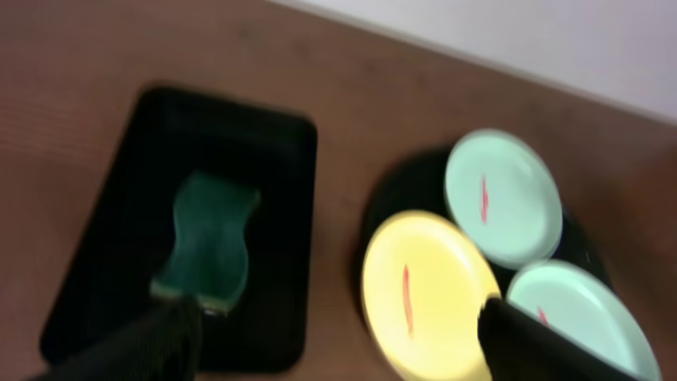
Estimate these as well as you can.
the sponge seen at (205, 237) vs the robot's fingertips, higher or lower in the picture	higher
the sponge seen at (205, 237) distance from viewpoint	31.3 cm
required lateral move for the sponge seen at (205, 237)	left
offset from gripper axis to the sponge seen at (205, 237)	12.3 cm left, 10.4 cm down
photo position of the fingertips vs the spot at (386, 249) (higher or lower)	lower
